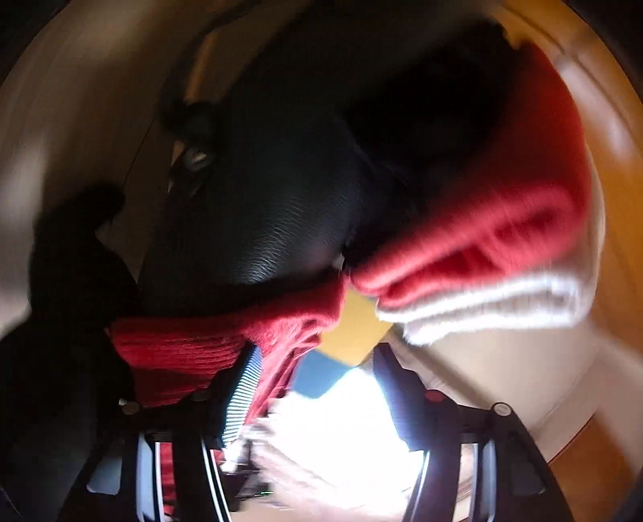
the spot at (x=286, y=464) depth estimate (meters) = 1.64
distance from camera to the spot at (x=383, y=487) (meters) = 1.71
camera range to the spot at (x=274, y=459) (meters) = 1.67
